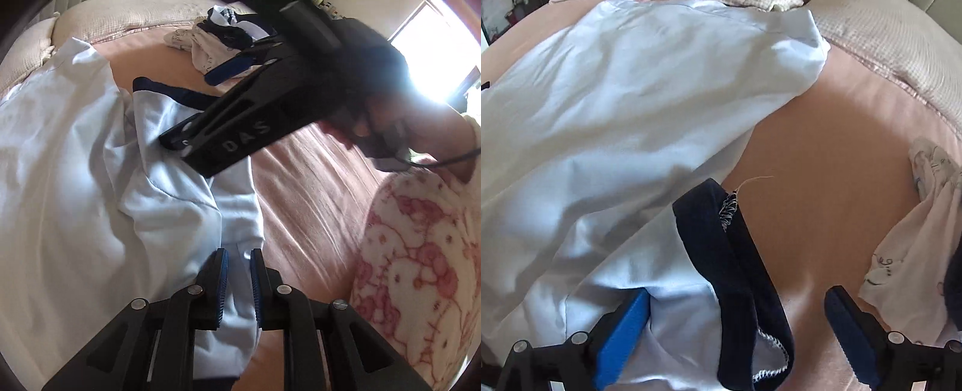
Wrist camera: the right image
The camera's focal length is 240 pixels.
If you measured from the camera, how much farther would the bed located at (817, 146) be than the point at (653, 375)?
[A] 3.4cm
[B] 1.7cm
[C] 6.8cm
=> [C] 6.8cm
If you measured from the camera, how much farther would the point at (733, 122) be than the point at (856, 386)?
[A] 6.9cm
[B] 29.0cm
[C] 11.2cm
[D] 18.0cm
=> [A] 6.9cm
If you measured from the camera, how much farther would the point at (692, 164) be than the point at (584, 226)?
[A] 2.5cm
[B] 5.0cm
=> [A] 2.5cm
